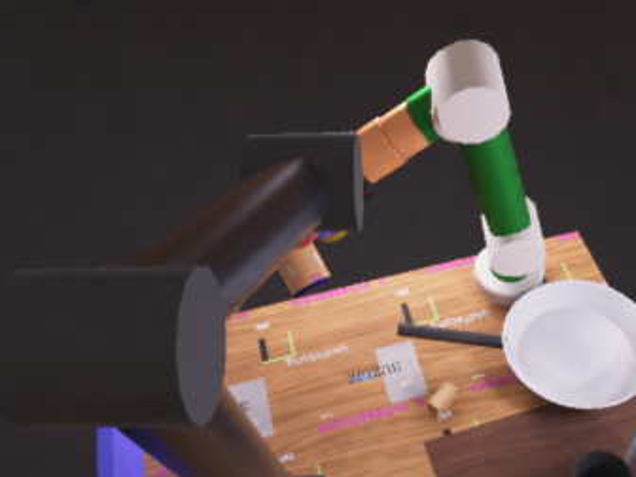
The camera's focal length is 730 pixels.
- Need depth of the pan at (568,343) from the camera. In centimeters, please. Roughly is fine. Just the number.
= 115
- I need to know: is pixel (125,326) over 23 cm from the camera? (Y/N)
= Y
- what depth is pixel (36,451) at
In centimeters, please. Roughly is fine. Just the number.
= 222
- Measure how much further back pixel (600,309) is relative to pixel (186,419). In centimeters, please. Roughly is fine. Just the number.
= 77
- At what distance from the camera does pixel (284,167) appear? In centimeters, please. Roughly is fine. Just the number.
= 63
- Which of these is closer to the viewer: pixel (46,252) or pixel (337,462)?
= pixel (337,462)
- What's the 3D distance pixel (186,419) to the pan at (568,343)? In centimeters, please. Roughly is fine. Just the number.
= 89
